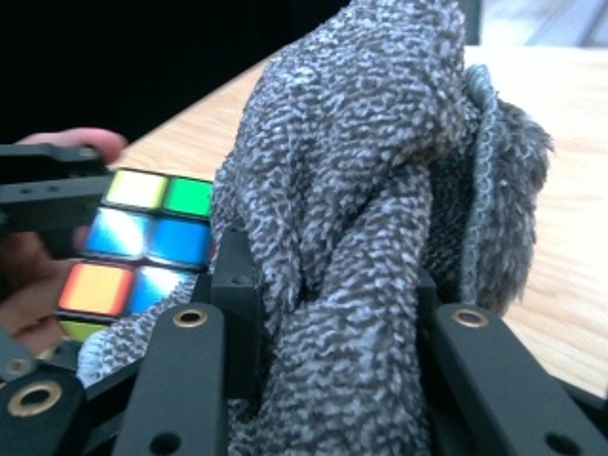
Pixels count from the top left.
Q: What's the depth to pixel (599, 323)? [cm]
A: 22.5
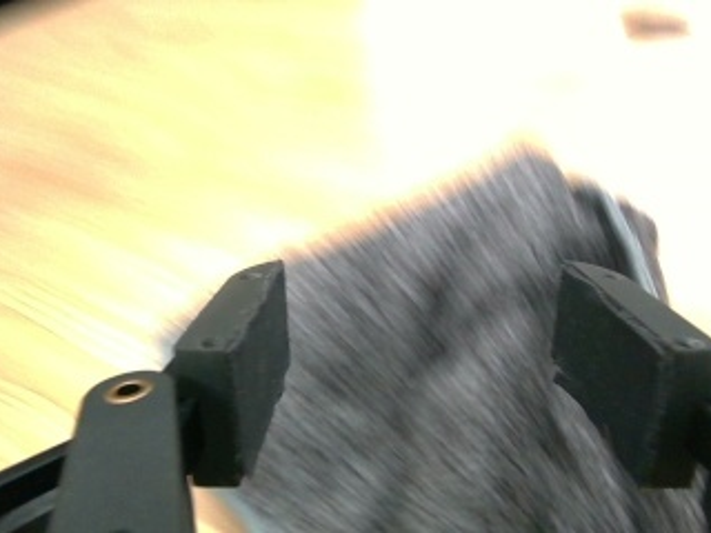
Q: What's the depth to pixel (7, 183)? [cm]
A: 28.3
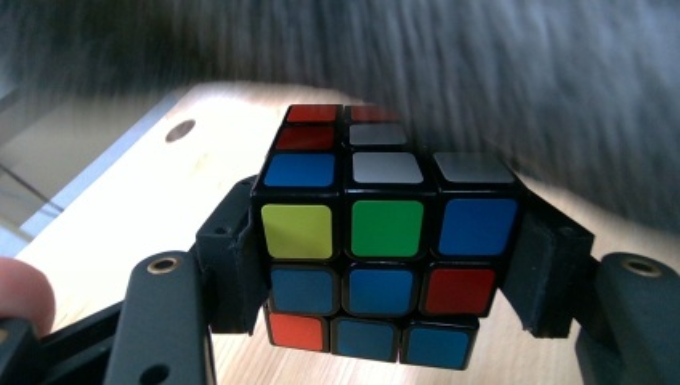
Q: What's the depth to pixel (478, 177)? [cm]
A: 7.8
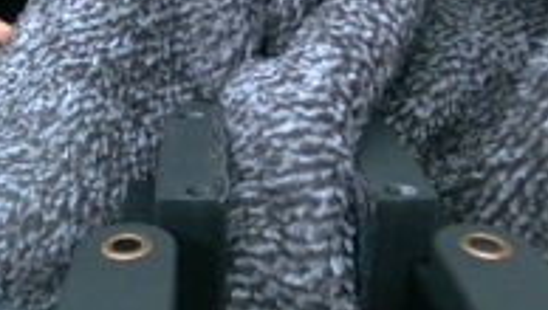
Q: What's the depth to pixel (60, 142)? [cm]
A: 9.3
